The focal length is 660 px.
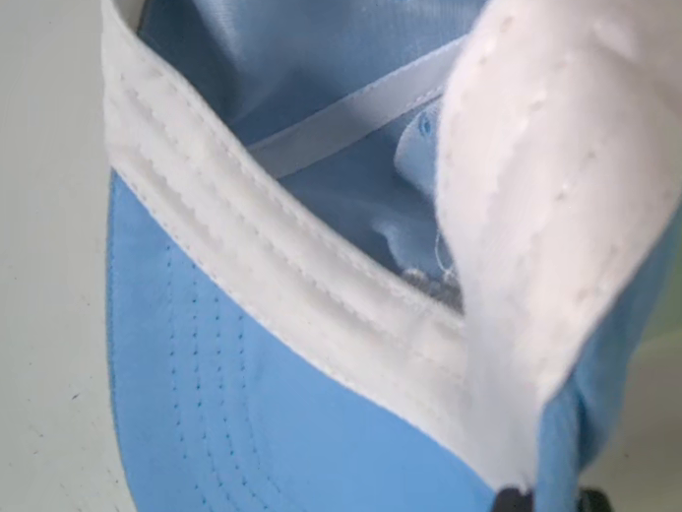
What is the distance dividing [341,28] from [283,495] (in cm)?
11.3

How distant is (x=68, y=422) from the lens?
0.41 m

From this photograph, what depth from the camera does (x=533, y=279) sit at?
7.3 cm

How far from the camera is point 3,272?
17.72 inches

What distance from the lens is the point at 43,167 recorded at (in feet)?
1.51

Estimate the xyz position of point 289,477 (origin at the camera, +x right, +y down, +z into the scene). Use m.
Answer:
(-0.010, 0.050, 0.187)

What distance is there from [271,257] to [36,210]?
1.112 feet

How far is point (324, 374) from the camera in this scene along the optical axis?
16.9cm

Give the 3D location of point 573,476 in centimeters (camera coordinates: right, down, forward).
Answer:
(2.6, 2.3, 7.4)

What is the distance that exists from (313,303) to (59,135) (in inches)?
14.15

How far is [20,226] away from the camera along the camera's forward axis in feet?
1.49

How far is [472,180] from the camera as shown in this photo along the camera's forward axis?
0.08 m

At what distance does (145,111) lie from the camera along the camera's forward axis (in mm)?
160

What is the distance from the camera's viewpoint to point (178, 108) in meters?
0.15

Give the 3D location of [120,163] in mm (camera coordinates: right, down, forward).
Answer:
(-48, -21, 174)
